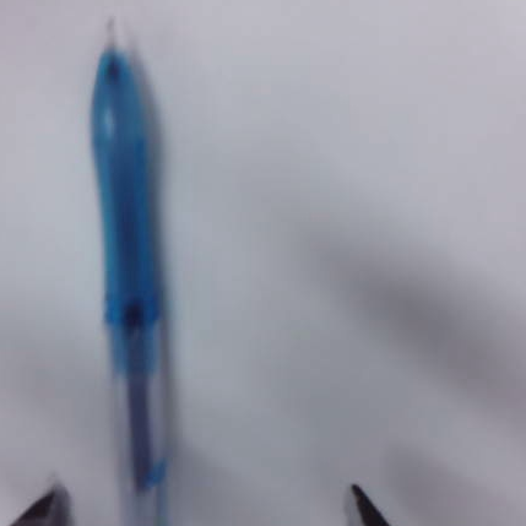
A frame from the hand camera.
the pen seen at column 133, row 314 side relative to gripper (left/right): left
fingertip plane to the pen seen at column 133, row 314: 33 millimetres
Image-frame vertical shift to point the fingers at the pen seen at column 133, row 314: up
